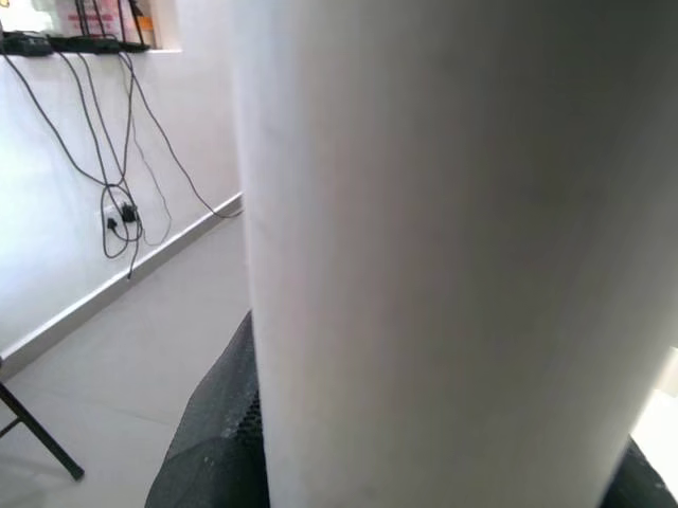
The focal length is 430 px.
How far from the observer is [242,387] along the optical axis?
0.227ft

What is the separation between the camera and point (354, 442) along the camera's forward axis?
0.213 feet

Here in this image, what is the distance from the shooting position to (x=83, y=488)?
89.8cm

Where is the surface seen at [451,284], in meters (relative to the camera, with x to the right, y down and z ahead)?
(0.014, 0.004, 0.054)

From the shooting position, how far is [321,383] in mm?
63

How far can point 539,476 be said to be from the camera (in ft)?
0.21

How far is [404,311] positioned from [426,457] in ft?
0.08

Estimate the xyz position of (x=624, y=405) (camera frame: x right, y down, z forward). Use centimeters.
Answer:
(4.0, 2.2, 6.1)

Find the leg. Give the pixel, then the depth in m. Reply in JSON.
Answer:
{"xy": [445, 254], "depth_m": 0.053}

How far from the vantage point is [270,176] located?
2.33 inches

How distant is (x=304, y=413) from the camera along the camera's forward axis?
6.5cm

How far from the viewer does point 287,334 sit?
0.06 meters

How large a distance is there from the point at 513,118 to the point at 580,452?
4.8cm

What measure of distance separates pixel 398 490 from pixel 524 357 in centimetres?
3.0
